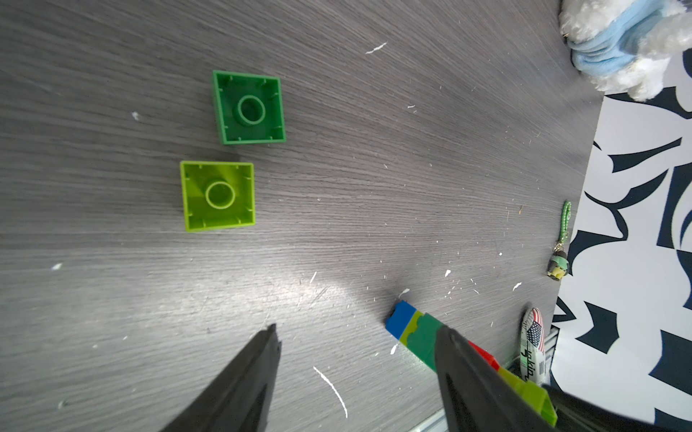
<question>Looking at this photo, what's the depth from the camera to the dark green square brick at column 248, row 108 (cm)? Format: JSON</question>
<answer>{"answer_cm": 12.9}</answer>
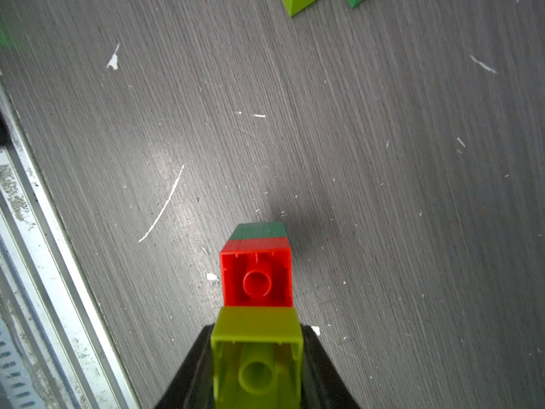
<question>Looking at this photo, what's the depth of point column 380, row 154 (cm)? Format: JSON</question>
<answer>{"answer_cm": 19.2}</answer>
